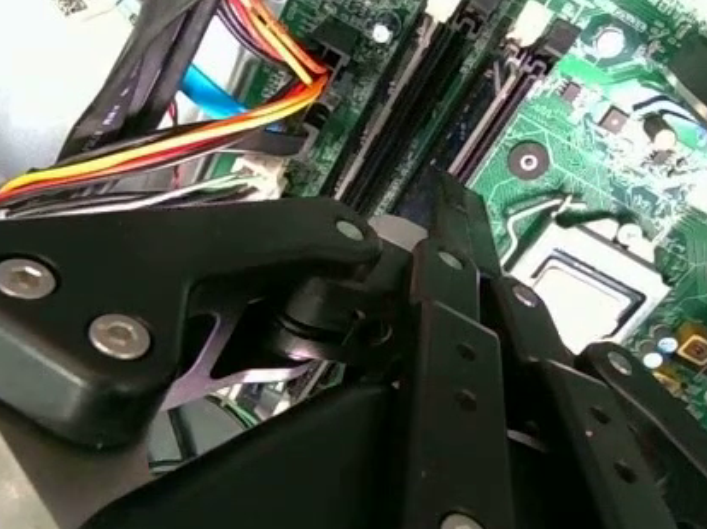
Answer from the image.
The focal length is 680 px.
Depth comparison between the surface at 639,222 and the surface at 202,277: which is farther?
the surface at 639,222

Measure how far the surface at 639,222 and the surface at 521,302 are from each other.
9.4 centimetres

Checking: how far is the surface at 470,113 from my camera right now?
18.0 centimetres

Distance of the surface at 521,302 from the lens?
12.7 centimetres

